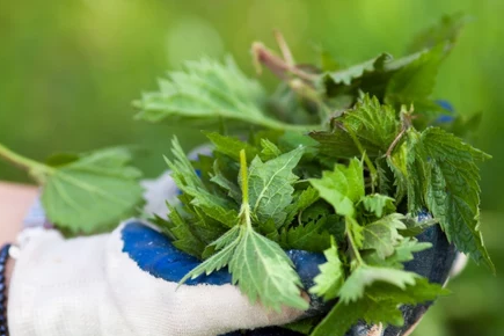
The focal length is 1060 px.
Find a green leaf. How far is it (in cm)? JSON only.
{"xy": [209, 97], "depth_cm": 69.1}
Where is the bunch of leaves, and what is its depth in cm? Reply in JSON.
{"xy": [300, 180], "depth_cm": 57.7}
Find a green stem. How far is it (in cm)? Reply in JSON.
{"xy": [245, 189], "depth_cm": 54.9}
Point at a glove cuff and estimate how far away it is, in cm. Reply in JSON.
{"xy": [57, 300], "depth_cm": 62.7}
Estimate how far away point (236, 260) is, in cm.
54.1
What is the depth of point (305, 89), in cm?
67.4
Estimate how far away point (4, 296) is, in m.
0.656
